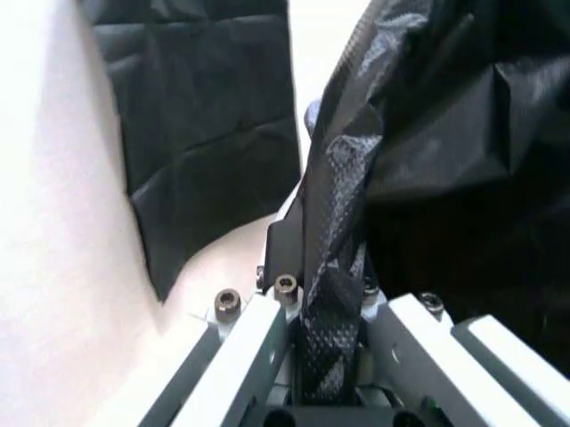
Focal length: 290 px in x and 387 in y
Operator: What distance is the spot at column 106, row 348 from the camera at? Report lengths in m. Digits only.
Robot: 0.363
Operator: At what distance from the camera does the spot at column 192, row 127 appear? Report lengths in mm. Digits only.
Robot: 370
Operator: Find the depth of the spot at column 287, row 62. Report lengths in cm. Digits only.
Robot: 45.7
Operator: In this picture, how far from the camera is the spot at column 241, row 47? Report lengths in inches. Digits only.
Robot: 16.0
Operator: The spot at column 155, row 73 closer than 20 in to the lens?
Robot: Yes.
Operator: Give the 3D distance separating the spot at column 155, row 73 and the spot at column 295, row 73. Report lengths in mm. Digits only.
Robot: 283
